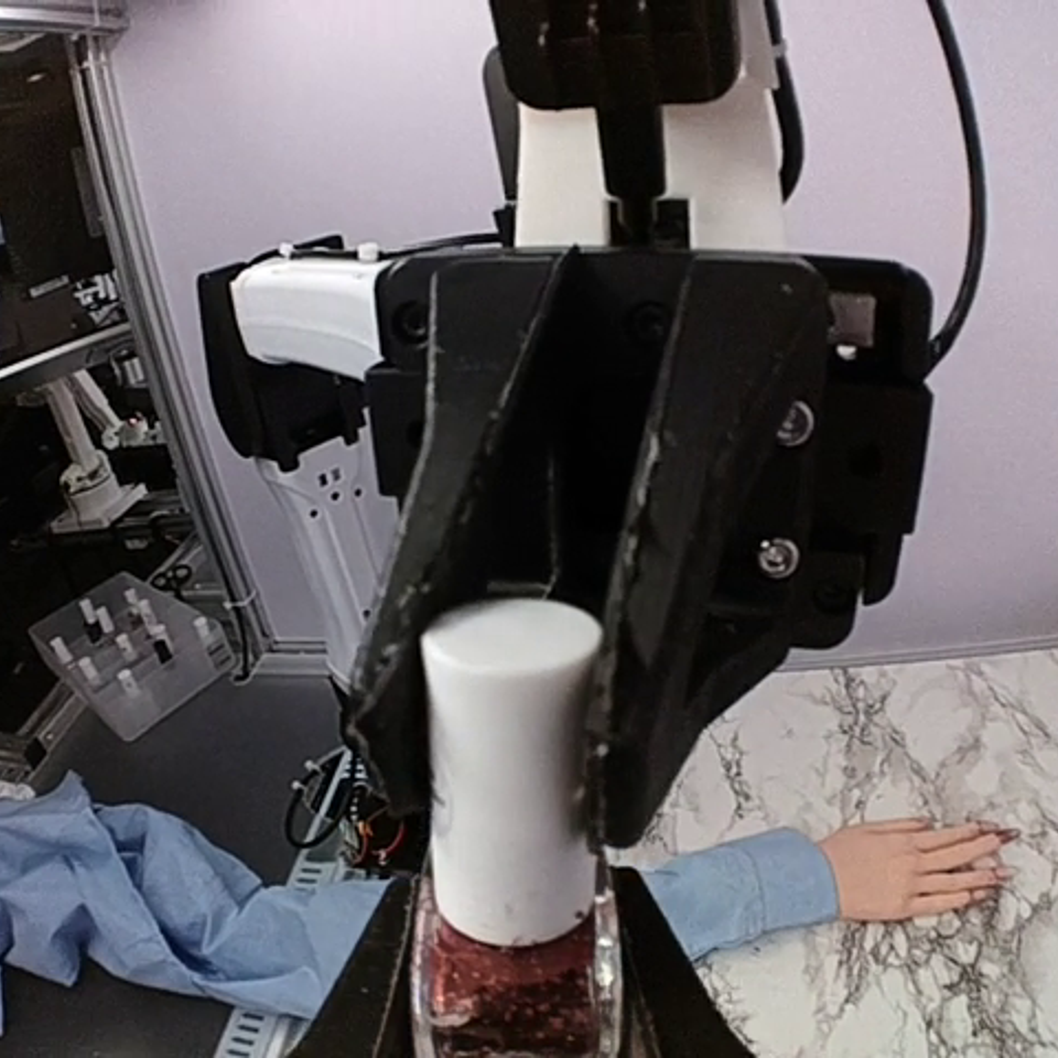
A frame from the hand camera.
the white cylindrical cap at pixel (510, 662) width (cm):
1.3
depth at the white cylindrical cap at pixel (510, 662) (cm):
5.9
